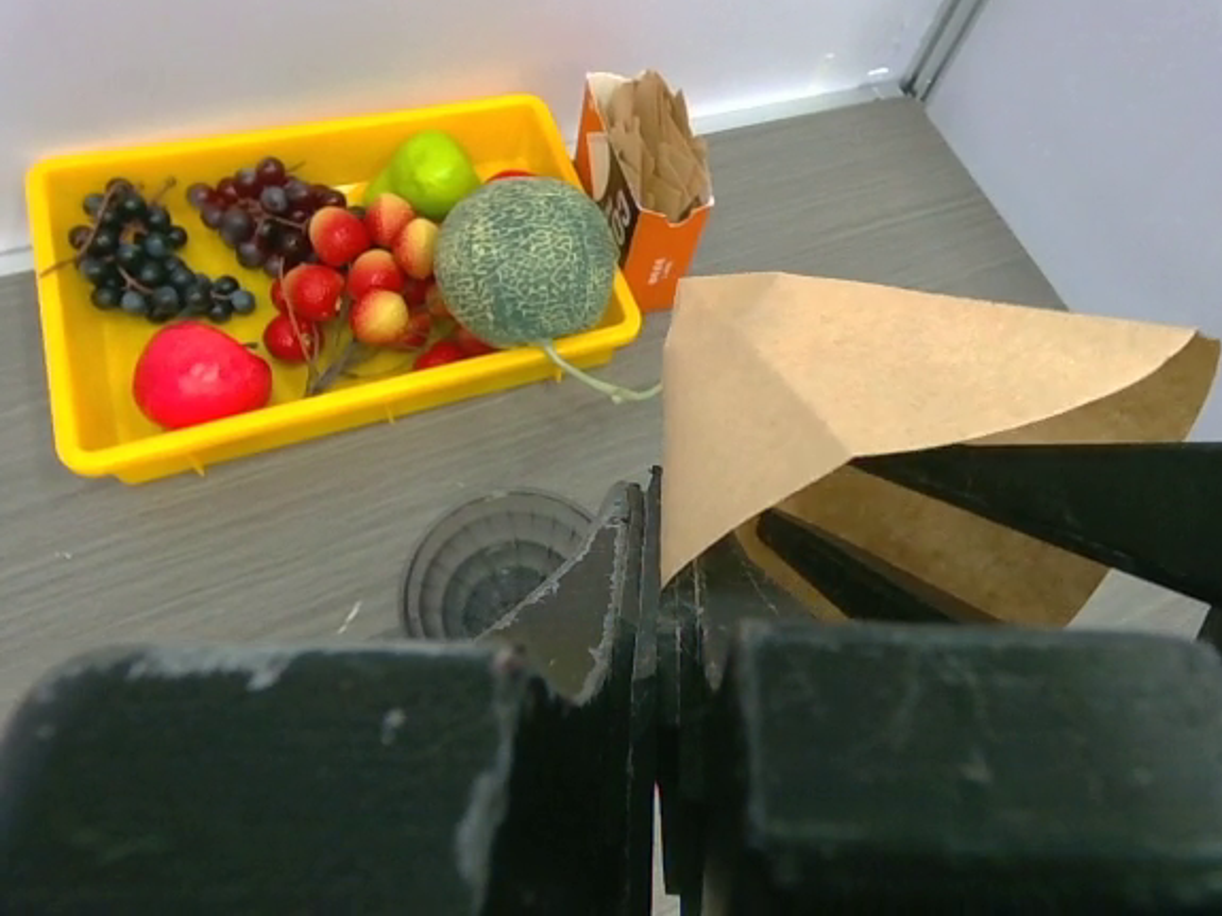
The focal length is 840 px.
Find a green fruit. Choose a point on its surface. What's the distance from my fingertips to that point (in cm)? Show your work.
Where the fingertips would meet: at (663, 512), depth ~ 14.9 cm
Green fruit: at (525, 251), depth ~ 51.2 cm
Forward = object depth - fingertip depth = 51.2 - 14.9 = 36.3 cm
Right of the fingertips ~ -9.2 cm
Down from the fingertips ~ -11.5 cm
Total distance = sqrt(forward**2 + right**2 + down**2) = sqrt(36.3**2 + (-9.2)**2 + (-11.5)**2) = 39.2 cm
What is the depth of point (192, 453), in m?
0.519
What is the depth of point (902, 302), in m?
0.130
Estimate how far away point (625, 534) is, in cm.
11.8
